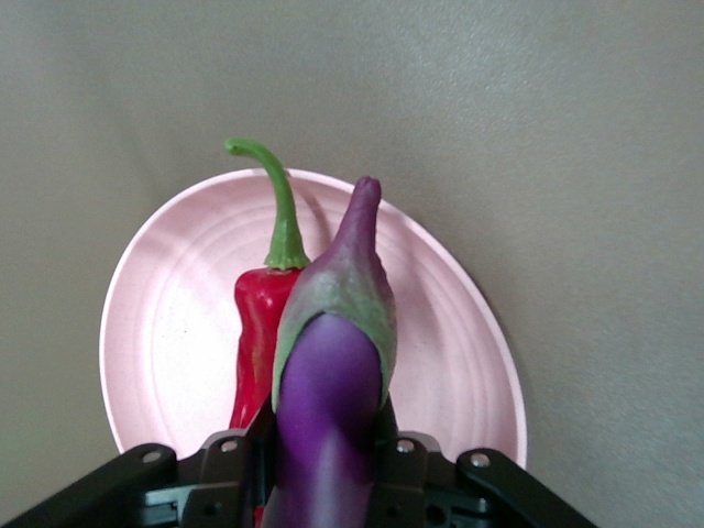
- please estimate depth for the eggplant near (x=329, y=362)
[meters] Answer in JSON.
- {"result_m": 0.12}
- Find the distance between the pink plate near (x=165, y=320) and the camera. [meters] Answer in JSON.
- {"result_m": 0.21}
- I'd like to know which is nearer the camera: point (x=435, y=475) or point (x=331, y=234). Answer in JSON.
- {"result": "point (x=435, y=475)"}
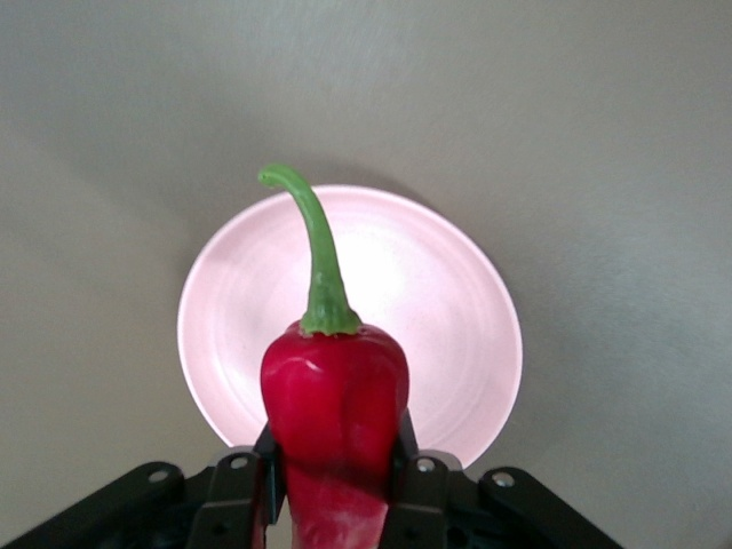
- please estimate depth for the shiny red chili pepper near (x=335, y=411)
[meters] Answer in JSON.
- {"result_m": 0.11}
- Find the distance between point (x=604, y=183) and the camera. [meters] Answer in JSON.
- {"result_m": 0.23}
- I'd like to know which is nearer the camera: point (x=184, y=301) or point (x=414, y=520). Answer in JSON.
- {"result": "point (x=414, y=520)"}
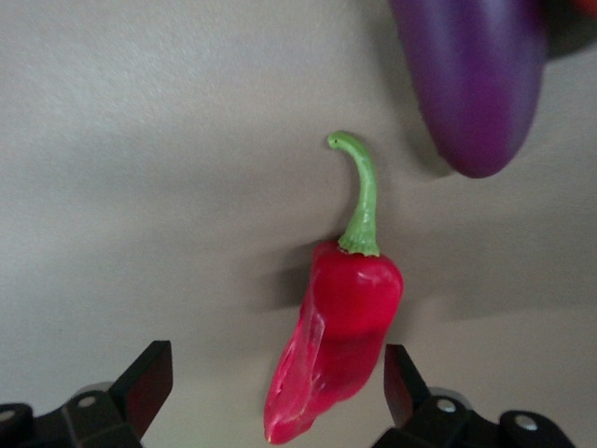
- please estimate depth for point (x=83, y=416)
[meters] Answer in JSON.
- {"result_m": 0.10}
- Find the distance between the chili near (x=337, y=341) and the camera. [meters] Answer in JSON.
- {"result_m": 0.15}
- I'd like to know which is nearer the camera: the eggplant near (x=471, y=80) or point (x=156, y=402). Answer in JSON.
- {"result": "eggplant near (x=471, y=80)"}
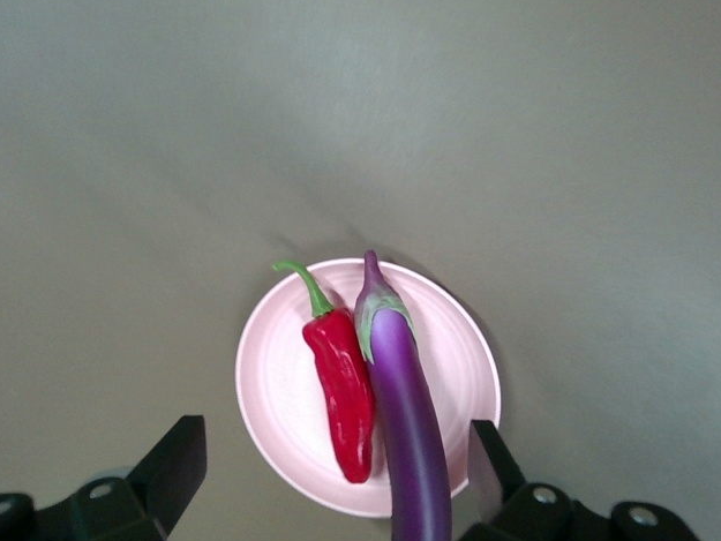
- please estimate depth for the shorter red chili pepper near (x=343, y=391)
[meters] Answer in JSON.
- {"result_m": 0.32}
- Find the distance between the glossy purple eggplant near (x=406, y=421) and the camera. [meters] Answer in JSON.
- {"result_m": 0.29}
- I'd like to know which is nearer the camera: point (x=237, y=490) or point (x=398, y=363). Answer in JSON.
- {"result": "point (x=398, y=363)"}
